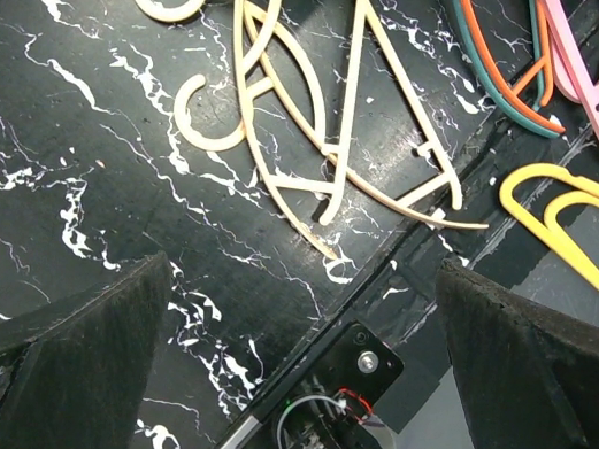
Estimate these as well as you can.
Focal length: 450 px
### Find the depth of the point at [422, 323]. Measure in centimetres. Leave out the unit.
43.1

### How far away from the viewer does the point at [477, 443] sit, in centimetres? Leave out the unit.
11.5

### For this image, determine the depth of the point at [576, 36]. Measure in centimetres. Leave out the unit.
44.4

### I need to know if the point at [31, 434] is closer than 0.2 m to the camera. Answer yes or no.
Yes

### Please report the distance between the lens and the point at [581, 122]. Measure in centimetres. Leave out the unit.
44.9

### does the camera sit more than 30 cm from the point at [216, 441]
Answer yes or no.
Yes

